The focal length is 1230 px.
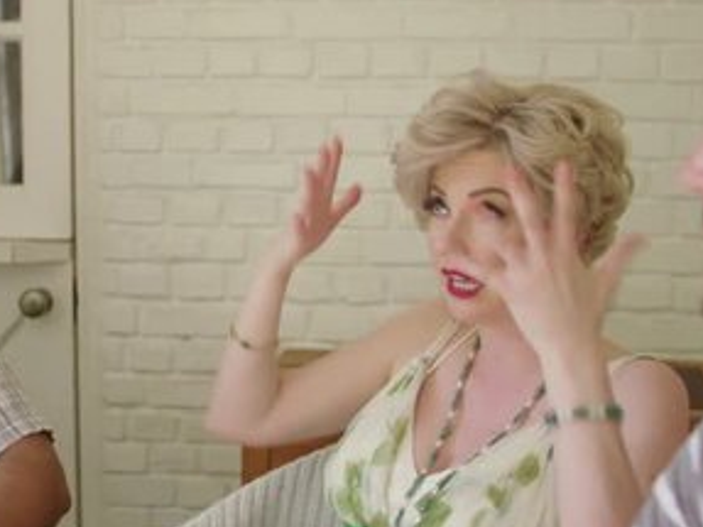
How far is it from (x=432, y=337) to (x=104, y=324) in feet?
4.36

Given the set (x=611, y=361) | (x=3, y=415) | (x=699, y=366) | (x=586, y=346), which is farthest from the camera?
(x=699, y=366)

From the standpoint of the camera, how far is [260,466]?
2.57 m

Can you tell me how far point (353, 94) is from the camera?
2.94 meters

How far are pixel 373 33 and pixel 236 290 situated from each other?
2.32 feet

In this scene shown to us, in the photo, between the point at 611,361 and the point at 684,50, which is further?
the point at 684,50

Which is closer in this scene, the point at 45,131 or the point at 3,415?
the point at 3,415

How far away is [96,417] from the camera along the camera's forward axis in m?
3.11

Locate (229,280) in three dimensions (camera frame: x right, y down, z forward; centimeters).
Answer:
(-30, 4, 303)

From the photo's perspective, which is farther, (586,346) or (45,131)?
(45,131)

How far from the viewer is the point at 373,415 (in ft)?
6.07

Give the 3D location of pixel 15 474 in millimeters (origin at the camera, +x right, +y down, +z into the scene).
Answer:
(-543, 341, 1964)

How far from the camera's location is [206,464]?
10.1ft

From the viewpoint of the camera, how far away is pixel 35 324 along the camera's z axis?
3114 millimetres

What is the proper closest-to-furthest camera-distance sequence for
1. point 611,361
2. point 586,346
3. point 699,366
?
1. point 586,346
2. point 611,361
3. point 699,366

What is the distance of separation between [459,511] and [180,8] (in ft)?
5.66

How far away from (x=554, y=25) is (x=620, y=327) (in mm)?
732

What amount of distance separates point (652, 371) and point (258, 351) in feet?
2.16

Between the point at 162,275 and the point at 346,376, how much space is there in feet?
3.76

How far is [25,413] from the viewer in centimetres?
206

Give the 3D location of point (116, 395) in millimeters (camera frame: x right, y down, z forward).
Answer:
(-597, 336, 3092)

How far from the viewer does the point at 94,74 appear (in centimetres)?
303

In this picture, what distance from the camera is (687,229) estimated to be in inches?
115
